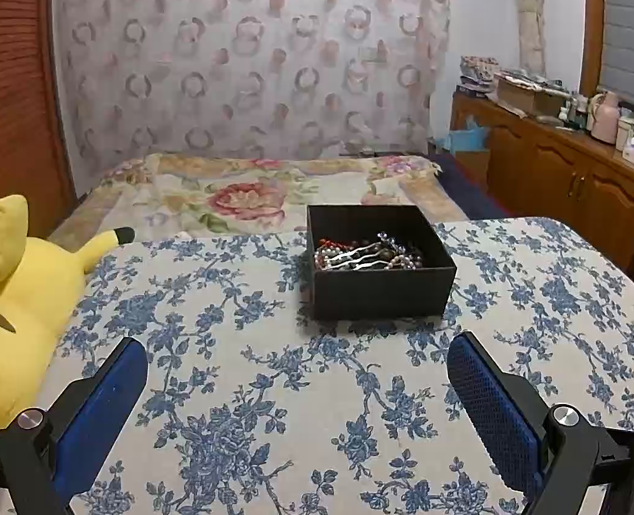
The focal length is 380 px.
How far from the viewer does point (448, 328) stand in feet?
1.10

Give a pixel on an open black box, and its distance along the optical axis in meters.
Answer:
(381, 284), 0.320 meters

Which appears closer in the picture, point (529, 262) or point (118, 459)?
point (118, 459)

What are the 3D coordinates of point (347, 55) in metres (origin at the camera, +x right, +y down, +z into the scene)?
(0.186, -1.157, 1.931)

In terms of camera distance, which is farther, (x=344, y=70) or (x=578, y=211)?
(x=344, y=70)

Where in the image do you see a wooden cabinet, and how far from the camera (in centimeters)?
(573, 176), 132.5 centimeters

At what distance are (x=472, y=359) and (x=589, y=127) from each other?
1.96 metres

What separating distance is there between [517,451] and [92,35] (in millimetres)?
2352

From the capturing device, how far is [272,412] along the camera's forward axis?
25.6 cm

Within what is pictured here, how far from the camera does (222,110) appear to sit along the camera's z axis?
1974mm

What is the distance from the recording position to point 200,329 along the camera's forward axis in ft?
1.06

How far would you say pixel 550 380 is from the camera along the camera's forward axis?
274mm

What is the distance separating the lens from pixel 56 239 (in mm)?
854

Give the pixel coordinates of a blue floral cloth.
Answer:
(274,428)

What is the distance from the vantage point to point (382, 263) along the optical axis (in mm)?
374

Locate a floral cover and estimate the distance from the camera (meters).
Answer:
(262, 190), 1.279 meters

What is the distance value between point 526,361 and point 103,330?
0.39 metres

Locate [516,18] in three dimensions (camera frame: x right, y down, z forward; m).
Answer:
(1.316, -1.499, 1.797)

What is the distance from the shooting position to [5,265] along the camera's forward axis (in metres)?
0.43

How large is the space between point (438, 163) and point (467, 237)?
115.6cm

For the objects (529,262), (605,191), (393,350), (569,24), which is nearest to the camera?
(393,350)
